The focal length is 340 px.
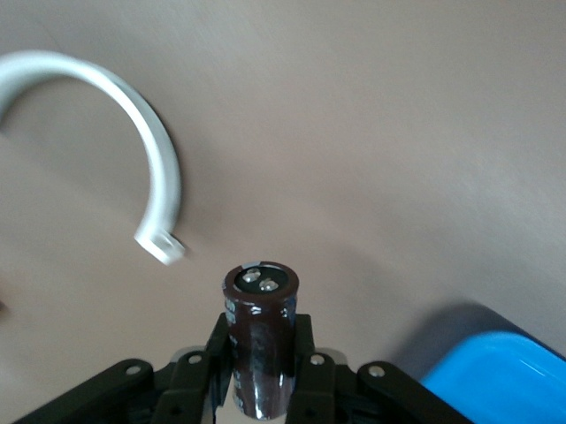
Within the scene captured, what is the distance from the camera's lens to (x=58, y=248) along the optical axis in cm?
29.0

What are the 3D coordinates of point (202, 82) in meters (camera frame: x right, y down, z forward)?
(-0.058, -0.093, 0.239)

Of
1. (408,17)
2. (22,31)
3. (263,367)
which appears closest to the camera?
(263,367)

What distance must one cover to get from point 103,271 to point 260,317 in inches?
8.65

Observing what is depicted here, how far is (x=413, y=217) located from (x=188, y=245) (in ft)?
0.571

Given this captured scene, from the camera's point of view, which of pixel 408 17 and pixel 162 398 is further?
pixel 408 17

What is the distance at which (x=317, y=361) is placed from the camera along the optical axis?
11.7 centimetres

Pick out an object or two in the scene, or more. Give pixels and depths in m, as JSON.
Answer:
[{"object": "electrolytic capacitor", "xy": [259, 341], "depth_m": 0.131}]

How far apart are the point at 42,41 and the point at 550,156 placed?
0.363 m

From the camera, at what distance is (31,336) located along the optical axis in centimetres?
32.0

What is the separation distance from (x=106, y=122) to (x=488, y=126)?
0.271 metres

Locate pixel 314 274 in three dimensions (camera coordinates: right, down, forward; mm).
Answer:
(22, 46, 270)

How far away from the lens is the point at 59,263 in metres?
0.294

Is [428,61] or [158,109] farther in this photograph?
[158,109]

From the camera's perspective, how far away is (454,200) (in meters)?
0.243

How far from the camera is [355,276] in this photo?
0.876ft

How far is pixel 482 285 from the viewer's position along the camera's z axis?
25.8 cm

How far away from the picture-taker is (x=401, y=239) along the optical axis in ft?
0.836
